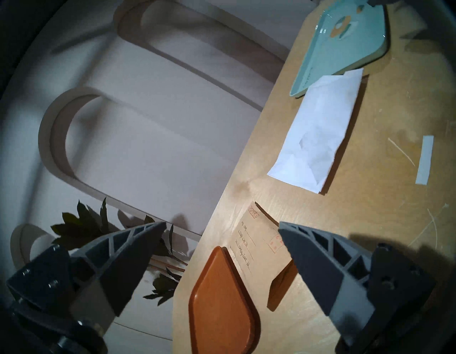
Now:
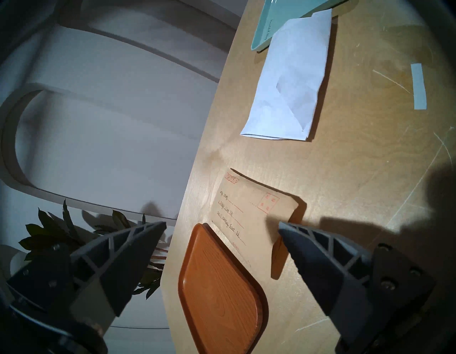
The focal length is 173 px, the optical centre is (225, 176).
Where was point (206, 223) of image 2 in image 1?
[225, 247]
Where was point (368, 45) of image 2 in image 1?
[389, 111]
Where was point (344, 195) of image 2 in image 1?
hidden
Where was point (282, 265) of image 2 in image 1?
[279, 301]
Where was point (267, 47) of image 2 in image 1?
[303, 96]
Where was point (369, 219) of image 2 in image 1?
hidden
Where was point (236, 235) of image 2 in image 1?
[247, 265]
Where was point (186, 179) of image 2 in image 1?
[217, 198]
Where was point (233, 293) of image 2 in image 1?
[234, 316]
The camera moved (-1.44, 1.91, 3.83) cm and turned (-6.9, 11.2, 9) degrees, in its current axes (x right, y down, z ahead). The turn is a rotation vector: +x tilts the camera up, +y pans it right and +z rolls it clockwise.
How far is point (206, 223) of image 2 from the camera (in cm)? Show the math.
Match in image 1: (225, 247)
Lens distortion: small
Corrected for the turn = (225, 247) rotated by (6.9, -11.2, -9) degrees = (201, 226)
Shift in x = 201 - 206 = -5 px, too small to triangulate
Depth ~ 34.8 cm
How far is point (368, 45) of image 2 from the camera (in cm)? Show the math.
Match in image 1: (389, 111)
Lens distortion: too large to triangulate
Depth ~ 13.4 cm
